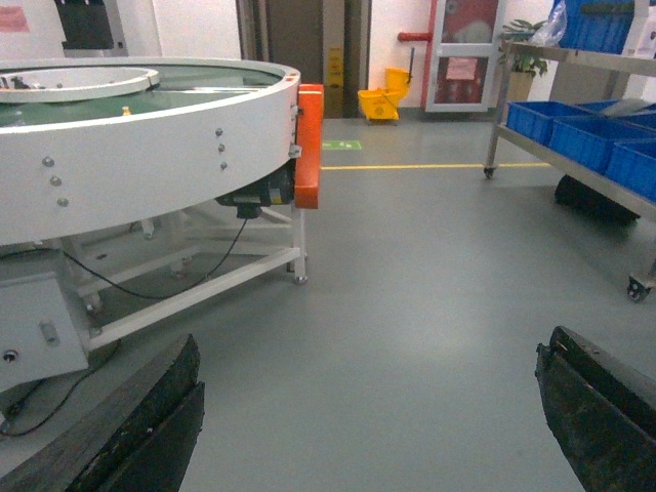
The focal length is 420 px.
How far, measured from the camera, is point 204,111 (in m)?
1.035

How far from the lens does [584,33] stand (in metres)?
2.181

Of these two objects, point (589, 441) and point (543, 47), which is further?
point (543, 47)

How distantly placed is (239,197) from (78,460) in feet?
4.907

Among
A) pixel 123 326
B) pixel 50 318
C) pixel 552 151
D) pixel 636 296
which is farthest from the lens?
pixel 552 151

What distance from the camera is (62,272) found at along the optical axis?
1.105m

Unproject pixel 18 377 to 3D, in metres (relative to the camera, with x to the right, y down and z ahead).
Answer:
(-0.863, 0.325, 1.110)

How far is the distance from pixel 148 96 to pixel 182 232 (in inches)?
25.51

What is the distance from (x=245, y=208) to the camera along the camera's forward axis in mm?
1561

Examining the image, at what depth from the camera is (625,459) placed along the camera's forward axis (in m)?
0.074

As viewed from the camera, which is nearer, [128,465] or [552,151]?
[128,465]

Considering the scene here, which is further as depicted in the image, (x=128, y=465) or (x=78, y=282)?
(x=78, y=282)

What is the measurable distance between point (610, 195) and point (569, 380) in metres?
2.188

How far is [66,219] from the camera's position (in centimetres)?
92.2

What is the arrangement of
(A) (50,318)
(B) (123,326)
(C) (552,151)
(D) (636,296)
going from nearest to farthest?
(A) (50,318), (B) (123,326), (D) (636,296), (C) (552,151)

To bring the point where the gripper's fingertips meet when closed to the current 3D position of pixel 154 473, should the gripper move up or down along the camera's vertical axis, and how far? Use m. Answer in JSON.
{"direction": "down", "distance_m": 0.020}

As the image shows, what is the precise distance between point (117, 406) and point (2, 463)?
147.5 centimetres

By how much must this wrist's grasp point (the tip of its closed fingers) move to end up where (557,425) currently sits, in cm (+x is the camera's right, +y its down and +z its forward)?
(4.8, 2.1, 0.7)

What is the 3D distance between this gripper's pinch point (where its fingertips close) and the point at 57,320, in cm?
125.3

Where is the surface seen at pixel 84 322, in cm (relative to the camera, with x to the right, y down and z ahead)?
(-77.5, 19.8, 125.4)

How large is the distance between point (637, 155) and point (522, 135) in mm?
902

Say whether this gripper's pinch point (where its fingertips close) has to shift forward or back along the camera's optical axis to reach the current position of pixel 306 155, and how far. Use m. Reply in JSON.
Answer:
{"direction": "forward", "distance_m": 1.375}

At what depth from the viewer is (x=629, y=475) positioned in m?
0.073

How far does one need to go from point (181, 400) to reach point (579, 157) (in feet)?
8.091

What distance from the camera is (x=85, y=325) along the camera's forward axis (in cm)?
126.4

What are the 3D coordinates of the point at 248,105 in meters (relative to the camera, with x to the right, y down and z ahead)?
(-0.251, -0.425, 1.147)

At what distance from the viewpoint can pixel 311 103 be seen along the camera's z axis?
1452 mm
